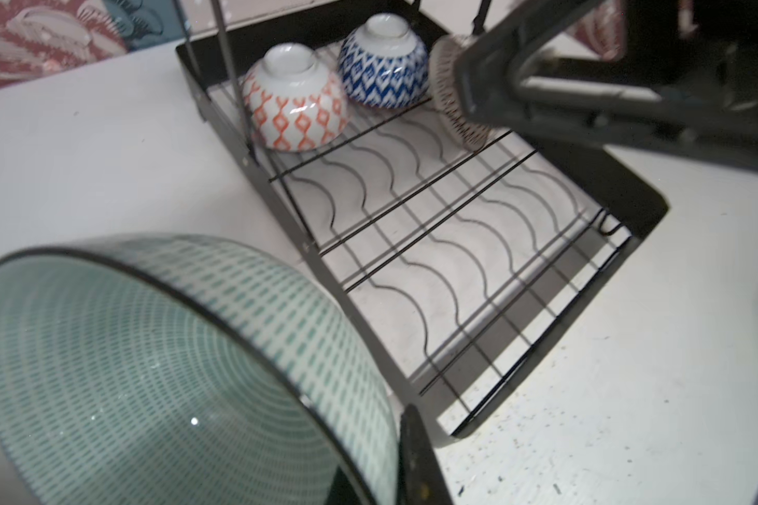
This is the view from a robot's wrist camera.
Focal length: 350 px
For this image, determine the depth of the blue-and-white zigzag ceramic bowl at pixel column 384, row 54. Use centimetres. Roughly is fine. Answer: 37 centimeters
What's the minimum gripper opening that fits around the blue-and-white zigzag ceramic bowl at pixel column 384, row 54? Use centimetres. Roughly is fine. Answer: 10 centimeters
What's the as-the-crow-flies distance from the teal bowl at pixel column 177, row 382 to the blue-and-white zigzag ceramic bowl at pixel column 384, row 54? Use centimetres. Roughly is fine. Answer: 34 centimeters
